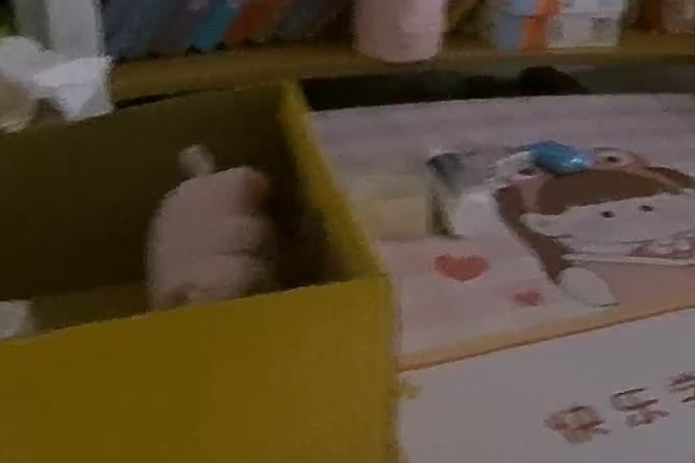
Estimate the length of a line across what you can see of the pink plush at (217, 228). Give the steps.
Real size ≈ 7.1 cm
Opposite edges: (148, 228), (277, 228)
Size in pixels = 277 - 148 = 129 px
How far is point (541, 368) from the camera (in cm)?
41.2
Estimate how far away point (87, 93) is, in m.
0.473
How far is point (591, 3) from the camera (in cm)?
74.4
